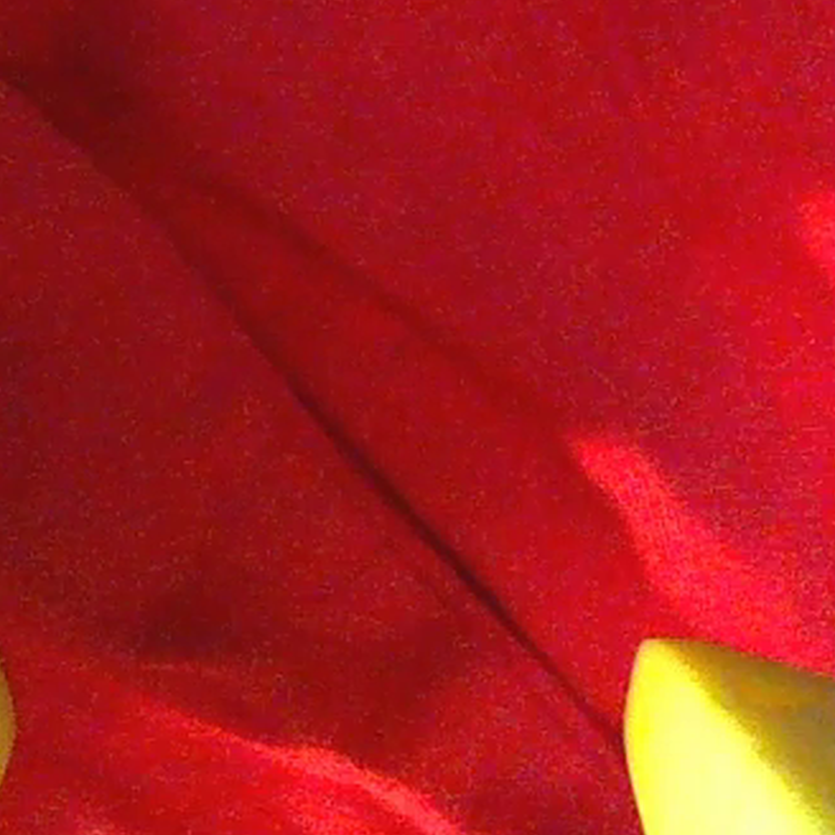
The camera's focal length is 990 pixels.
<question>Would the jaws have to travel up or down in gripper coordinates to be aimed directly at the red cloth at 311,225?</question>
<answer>The gripper should go up.</answer>
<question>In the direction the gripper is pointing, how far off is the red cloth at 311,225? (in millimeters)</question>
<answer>Roughly 26 mm ahead of the tips.</answer>
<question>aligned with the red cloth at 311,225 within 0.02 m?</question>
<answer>No</answer>
